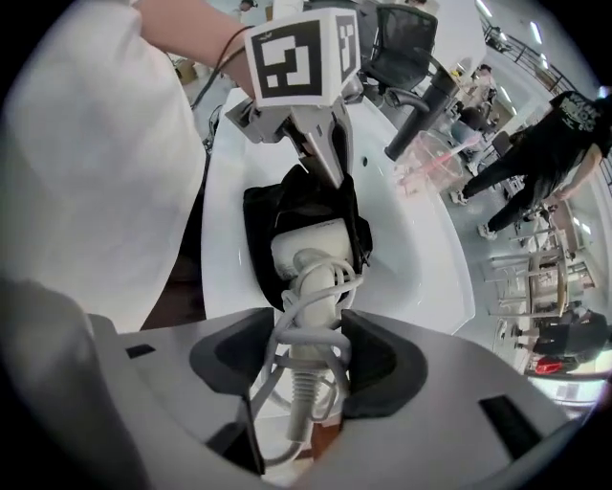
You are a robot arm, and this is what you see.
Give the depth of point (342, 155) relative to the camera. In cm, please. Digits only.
17.2

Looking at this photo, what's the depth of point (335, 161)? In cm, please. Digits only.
15.0

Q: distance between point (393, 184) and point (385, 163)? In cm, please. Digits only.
5.6

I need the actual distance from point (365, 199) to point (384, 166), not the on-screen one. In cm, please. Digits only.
7.4

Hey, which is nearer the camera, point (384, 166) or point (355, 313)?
point (355, 313)

